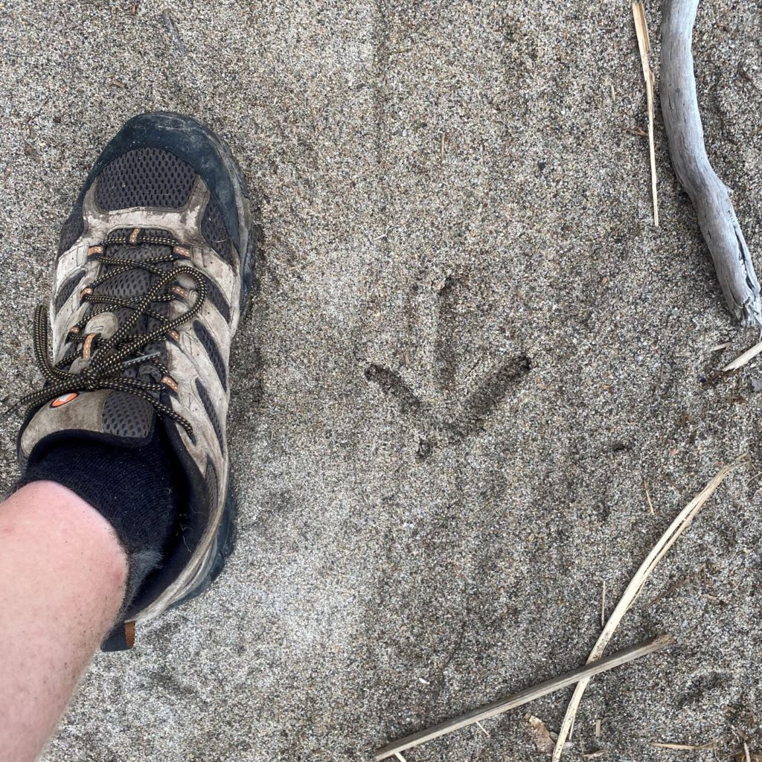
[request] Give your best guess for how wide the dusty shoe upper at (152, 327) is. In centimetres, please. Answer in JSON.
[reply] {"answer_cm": 11.6}
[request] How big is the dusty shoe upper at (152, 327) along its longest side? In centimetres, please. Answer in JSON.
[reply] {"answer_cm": 29.6}
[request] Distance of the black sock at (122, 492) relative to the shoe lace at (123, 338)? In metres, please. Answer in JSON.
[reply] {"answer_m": 0.095}
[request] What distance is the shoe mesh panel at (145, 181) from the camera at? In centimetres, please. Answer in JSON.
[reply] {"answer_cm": 53.3}
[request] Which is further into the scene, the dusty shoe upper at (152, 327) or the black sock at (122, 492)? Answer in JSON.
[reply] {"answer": "dusty shoe upper"}
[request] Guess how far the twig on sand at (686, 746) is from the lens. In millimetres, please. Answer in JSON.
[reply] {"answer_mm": 533}
